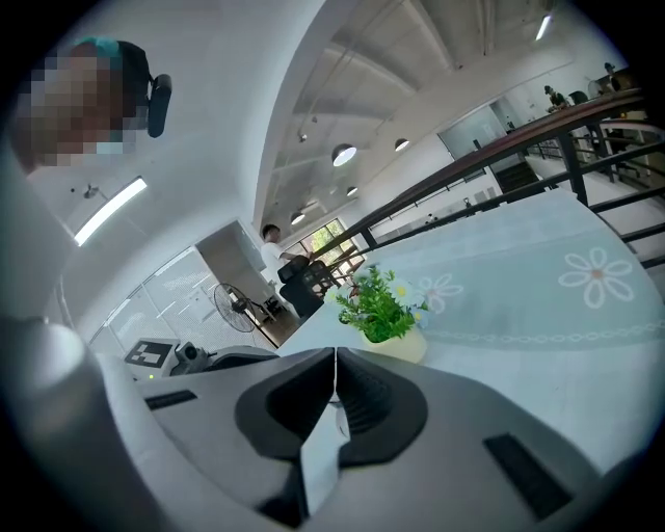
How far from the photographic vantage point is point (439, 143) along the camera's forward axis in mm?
4219

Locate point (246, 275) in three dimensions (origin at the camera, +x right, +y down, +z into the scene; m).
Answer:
(-2.555, 0.247, 4.199)

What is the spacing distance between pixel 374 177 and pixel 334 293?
7.855 meters

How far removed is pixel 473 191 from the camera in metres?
4.290

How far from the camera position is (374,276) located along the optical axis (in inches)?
11.35

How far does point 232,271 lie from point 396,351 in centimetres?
480.1

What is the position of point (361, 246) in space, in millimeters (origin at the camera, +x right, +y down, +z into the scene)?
(1156, -913, 6873)

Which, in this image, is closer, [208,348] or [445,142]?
[208,348]

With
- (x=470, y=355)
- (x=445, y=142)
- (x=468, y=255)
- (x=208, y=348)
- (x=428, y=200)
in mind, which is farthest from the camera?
(x=428, y=200)

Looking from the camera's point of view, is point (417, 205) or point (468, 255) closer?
point (468, 255)

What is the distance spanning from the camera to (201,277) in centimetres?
219.6

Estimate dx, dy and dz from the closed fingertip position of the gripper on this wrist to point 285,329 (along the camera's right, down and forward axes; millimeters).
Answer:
(-1233, 1508, 3561)

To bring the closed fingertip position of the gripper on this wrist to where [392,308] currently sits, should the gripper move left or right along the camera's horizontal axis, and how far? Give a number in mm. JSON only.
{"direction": "right", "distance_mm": 95}

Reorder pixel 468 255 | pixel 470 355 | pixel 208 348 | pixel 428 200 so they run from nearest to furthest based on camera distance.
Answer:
pixel 470 355, pixel 468 255, pixel 208 348, pixel 428 200

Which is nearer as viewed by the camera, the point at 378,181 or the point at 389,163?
the point at 389,163

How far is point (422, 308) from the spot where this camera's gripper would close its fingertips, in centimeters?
16.0

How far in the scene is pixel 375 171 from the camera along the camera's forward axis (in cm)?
633.1

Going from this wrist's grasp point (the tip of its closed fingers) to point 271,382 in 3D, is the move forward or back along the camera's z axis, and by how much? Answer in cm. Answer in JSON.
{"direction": "back", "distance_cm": 4.4}

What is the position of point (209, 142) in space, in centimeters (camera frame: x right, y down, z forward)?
(-218.5, -216.8, 185.7)

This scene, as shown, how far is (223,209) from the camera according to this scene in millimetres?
2513

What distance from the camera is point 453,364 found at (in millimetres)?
195

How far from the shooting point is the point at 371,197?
24.250 ft

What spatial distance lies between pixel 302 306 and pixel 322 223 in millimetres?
5530

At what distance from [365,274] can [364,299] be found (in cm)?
4.6

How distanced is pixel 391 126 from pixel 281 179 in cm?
440.9

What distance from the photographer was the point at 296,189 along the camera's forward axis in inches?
208.53

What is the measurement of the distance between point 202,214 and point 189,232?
1.299ft
